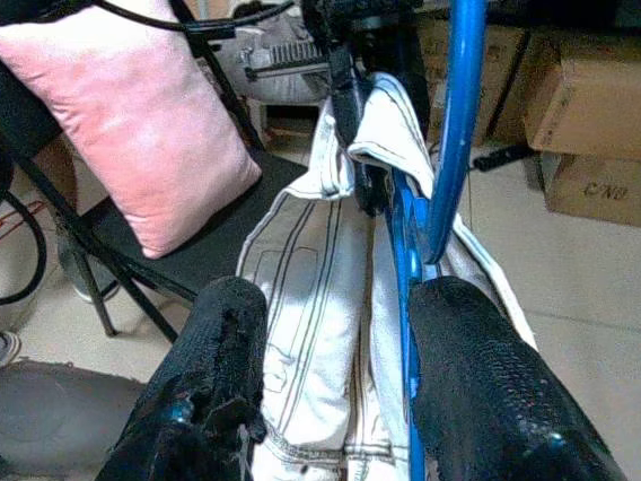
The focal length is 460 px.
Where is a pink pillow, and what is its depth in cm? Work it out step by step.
Location: (117, 125)
Edges: (73, 142), (190, 53)
Span in pixels = √((190 - 73)² + (142 - 53)²) = 147 px
True span ≈ 23.2 cm
Depth = focal length × true span / span in pixels = 460 × 23.2 / 147 = 72.6 cm
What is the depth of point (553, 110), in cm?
106.5
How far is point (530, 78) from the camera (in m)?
1.23
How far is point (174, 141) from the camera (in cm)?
72.9
